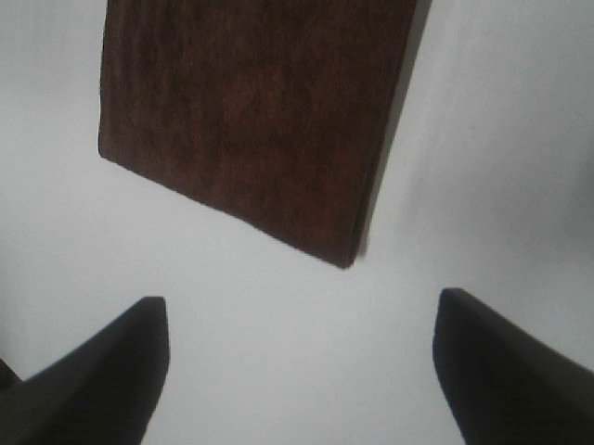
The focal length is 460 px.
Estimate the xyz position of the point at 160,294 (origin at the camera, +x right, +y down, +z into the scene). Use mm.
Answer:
(-83, 53, 281)

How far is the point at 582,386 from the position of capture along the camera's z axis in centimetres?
7.5

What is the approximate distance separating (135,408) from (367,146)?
122 millimetres

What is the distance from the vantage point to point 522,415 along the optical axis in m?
0.080

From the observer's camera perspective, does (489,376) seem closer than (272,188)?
Yes

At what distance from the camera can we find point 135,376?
98 millimetres

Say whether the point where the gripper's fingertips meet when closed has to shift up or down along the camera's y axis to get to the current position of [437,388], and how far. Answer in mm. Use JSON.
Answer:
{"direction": "down", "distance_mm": 44}

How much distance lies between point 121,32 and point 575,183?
22.4cm

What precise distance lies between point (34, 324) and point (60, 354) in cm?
3.7

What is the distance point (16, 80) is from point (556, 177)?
33.0 centimetres

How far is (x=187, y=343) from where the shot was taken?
27.6 cm

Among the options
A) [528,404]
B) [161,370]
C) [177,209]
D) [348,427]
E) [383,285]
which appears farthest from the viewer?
[177,209]

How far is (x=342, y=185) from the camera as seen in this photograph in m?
0.190

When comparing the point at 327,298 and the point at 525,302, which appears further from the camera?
the point at 327,298

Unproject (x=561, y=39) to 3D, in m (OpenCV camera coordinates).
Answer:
(0.083, -0.052, 0.146)

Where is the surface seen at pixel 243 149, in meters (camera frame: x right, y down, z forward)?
(-0.025, -0.026, 0.214)

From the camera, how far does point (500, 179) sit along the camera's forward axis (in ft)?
0.537

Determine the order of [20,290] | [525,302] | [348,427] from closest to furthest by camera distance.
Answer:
[525,302], [348,427], [20,290]

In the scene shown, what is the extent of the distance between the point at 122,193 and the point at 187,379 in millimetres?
120

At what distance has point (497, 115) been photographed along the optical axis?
0.160 metres

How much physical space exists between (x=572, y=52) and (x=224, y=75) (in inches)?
5.35

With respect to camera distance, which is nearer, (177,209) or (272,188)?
(272,188)

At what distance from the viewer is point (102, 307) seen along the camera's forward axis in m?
0.318

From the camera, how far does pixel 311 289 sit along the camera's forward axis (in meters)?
0.218

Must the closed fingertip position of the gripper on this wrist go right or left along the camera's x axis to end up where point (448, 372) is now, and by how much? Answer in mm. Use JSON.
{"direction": "right", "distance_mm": 36}

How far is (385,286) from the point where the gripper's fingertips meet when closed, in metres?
0.085

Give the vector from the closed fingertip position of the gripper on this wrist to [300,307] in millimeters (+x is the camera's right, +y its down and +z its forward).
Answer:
(1, 17, 104)
